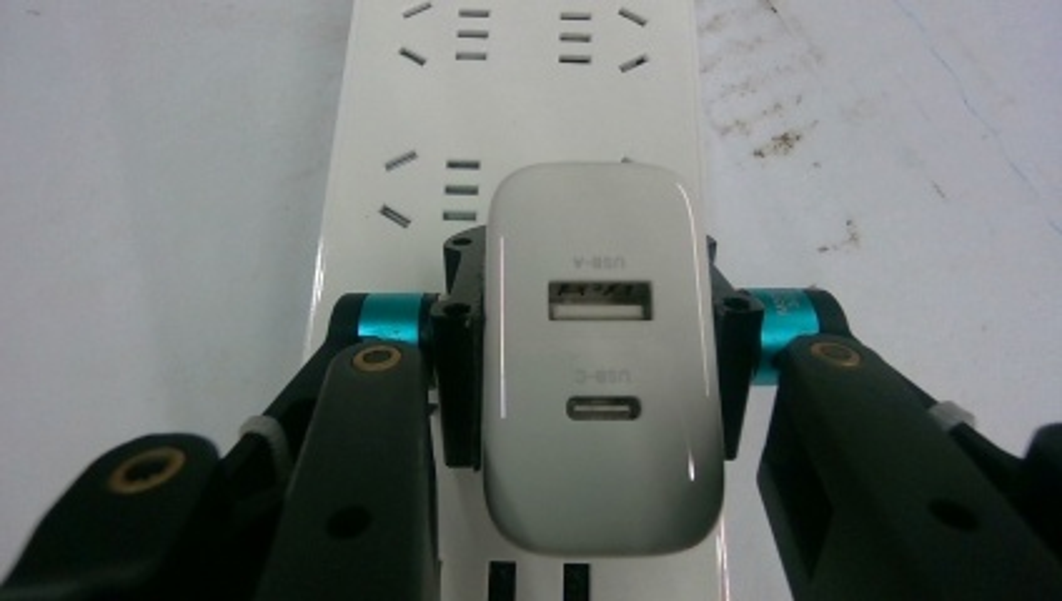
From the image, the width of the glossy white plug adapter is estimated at 0.033 meters.
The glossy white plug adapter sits 0.075 meters from the camera.
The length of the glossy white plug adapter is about 0.058 meters.
